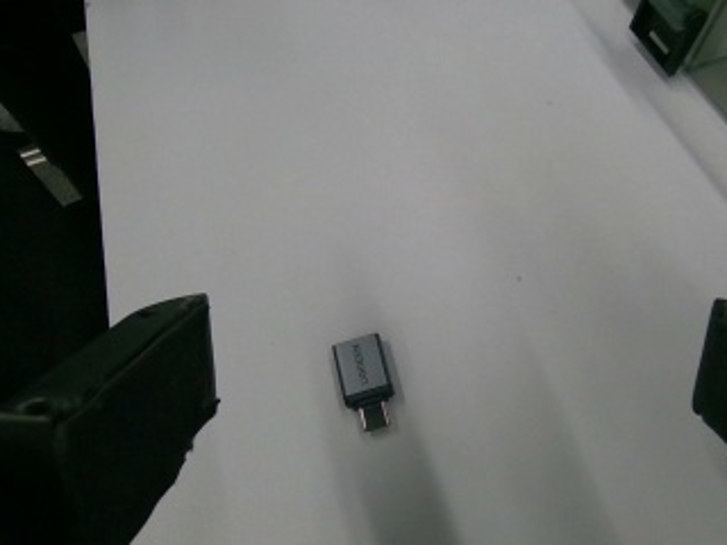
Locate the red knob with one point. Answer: Red knob not visible
Could you estimate how far the small grey USB adapter is from the camera? Answer: About 142 mm
Give the pixel coordinates of the white table. Answer: x=378, y=137
I need to know: is the point at x=178, y=37 over 150 mm from the camera? Answer: Yes
Let me know the depth of the point at x=646, y=139. Answer: About 166 mm
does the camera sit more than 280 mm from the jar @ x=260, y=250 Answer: Not in frame
